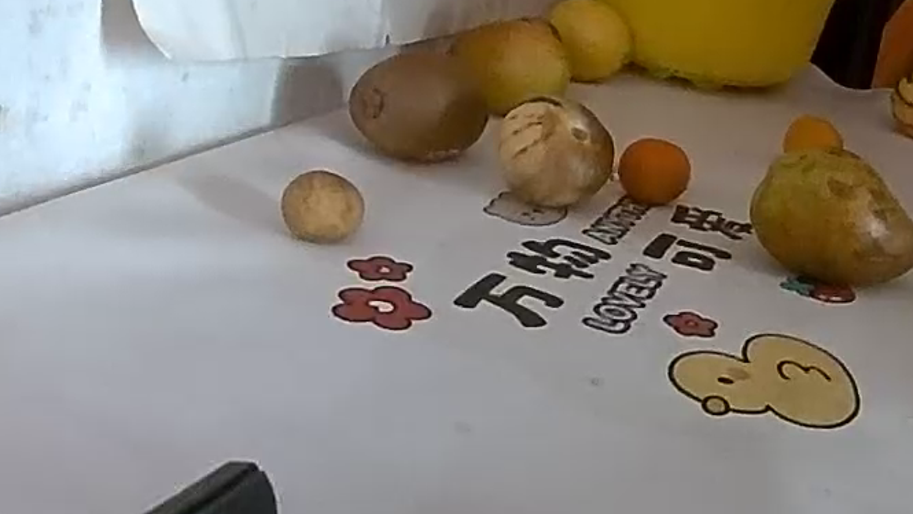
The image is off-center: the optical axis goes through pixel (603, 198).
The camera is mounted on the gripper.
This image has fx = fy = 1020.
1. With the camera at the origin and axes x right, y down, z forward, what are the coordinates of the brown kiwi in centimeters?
(-7.9, -5.3, 44.4)
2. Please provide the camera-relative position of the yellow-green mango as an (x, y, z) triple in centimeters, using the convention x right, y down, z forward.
(9.1, -0.3, 38.6)
